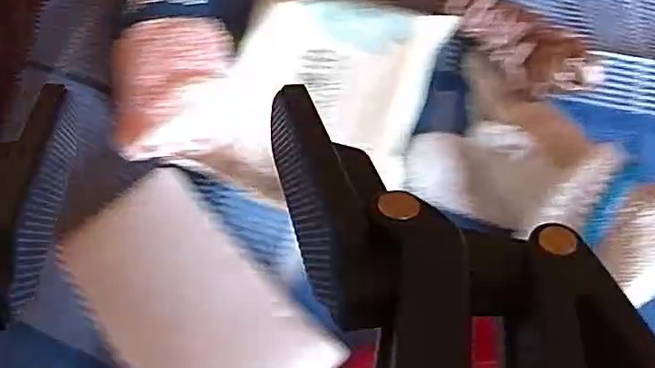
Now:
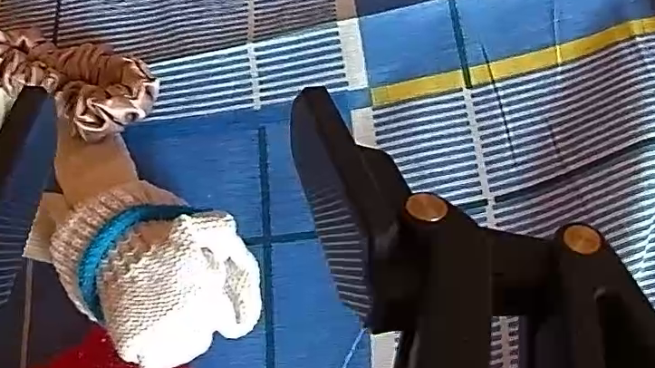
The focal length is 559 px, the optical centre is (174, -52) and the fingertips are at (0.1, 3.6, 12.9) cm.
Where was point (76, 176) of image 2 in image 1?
[533, 124]
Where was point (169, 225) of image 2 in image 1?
out of view
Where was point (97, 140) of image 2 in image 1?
[545, 98]
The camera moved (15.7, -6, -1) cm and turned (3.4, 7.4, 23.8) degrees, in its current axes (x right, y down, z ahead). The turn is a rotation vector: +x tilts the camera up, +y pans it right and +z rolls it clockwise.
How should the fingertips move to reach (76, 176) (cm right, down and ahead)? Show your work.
Match in image 1: (533, 124)
Lens distortion: too large to triangulate
Depth by eye ≈ 18.4 cm
Right of the camera ≈ -3.5 cm
Down from the camera ≈ 8.0 cm
From the fingertips = (right, down, depth) - fingertips = (-3.5, 8.0, 18.4) - (0.1, 3.6, 12.9) = (-3.6, 4.4, 5.5) cm
Would closing now pinch that exact spot? no
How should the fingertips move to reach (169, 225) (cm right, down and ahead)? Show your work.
Match in image 1: out of view, so can't triangulate
Depth by eye ≈ 14.1 cm
Right of the camera ≈ -0.1 cm
Down from the camera ≈ 7.6 cm
From the fingertips = (right, down, depth) - fingertips = (-0.1, 7.6, 14.1) - (0.1, 3.6, 12.9) = (-0.2, 4.0, 1.2) cm
Would closing now pinch that exact spot? no
